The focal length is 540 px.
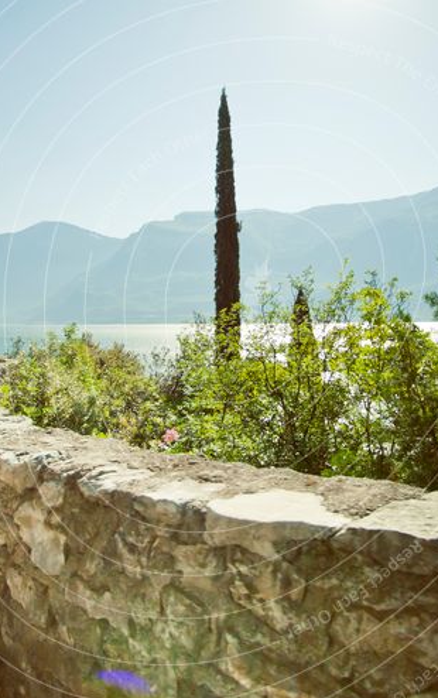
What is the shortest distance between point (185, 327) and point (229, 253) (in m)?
9.24

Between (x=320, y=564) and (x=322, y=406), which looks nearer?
(x=320, y=564)

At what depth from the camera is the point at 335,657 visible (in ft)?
6.30

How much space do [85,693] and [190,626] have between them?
96cm

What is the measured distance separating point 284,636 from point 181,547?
55 cm

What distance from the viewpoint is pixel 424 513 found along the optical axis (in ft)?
6.43

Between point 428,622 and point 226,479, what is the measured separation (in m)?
1.15

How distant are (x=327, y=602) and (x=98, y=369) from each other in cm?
1295

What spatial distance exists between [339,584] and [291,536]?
227 millimetres

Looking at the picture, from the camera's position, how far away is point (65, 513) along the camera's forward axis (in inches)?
115

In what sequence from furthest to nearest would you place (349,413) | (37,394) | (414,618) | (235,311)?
(37,394) > (235,311) > (349,413) > (414,618)

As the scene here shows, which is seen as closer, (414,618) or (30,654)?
(414,618)

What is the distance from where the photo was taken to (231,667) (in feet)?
7.19

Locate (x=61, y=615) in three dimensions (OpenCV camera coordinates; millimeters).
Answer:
(-826, 1414, 2969)

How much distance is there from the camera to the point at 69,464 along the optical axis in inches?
120

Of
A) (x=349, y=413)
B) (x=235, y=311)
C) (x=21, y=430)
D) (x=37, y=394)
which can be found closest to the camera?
(x=21, y=430)

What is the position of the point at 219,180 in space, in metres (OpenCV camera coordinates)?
(0.06, -5.63, 18.15)

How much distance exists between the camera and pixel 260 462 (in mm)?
5272

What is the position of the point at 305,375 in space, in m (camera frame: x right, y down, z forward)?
(0.91, 0.28, 5.59)

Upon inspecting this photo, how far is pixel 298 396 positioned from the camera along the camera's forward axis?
557cm

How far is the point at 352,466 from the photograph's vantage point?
15.9 ft

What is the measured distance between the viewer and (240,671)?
2.16 metres
